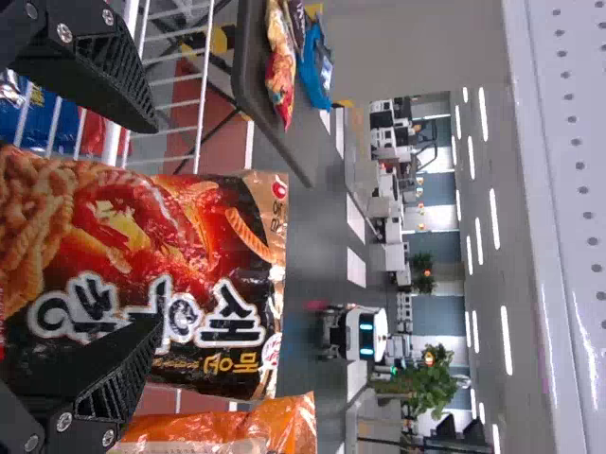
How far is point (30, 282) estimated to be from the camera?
0.692ft

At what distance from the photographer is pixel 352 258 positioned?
19.388 feet

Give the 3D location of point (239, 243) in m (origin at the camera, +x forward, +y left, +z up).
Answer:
(0.255, 0.046, -0.013)

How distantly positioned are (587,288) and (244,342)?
0.684 feet

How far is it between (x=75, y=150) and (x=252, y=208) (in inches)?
7.55

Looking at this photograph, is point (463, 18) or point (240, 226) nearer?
point (240, 226)

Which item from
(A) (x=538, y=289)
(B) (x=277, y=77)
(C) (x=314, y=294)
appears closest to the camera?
(A) (x=538, y=289)

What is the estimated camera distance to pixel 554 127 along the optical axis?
0.776ft

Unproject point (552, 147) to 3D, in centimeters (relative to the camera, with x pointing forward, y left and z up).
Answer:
(23.4, -15.5, 4.9)

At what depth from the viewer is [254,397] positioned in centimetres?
24.9

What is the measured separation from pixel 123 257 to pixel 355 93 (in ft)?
7.308

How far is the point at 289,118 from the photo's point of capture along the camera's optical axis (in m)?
1.217

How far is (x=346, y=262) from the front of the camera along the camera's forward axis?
548.4 centimetres

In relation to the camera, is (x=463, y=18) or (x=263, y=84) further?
(x=463, y=18)

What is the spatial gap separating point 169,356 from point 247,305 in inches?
2.21

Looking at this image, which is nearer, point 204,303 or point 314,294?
point 204,303

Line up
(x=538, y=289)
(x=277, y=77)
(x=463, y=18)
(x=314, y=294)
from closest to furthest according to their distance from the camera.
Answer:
(x=538, y=289) → (x=277, y=77) → (x=463, y=18) → (x=314, y=294)

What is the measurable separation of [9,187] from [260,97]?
946 millimetres

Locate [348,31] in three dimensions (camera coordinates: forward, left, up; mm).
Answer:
(1828, -205, 956)

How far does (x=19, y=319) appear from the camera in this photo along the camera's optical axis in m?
0.204

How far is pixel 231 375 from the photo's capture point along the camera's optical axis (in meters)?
0.241

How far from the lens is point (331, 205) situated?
196.73 inches

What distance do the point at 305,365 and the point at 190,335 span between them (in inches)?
144.91
